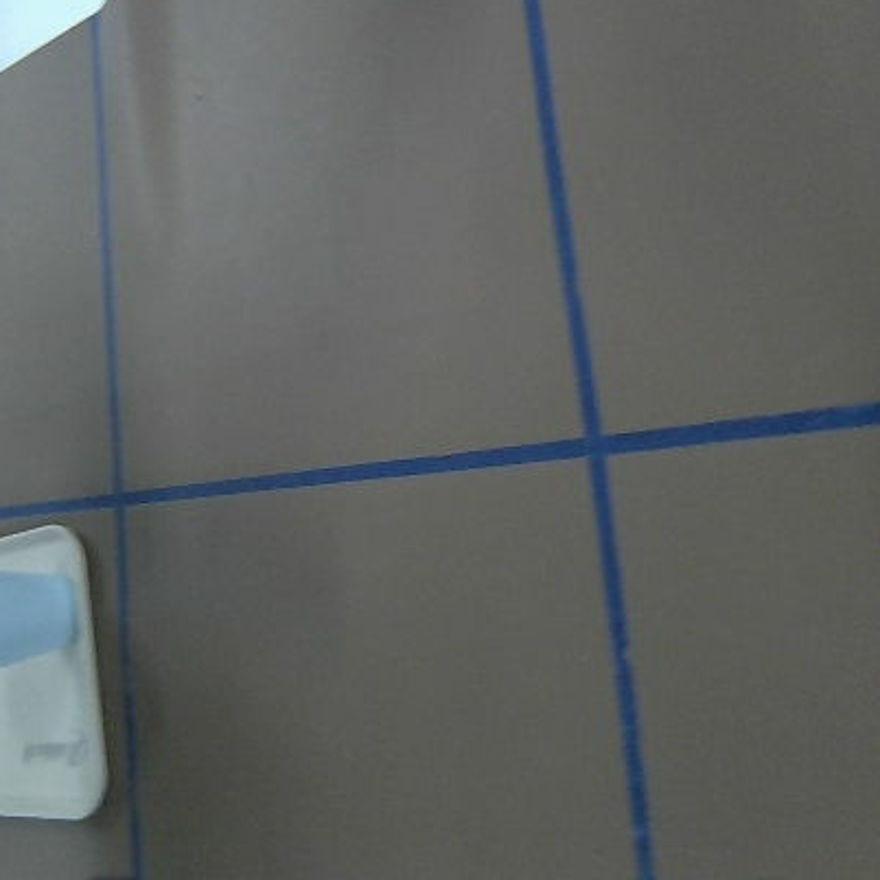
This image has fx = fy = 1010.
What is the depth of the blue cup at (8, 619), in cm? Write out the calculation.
Physical span: about 6.6 cm
Edge pixels: (8, 572), (8, 664)
Span in the image = 664 - 572 = 92 px
Depth = focal length * physical span / span in the image = 1010 * 6.6 / 92 = 72.5 cm
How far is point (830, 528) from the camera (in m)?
0.44
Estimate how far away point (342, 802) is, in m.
0.60
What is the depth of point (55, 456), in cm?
82.9
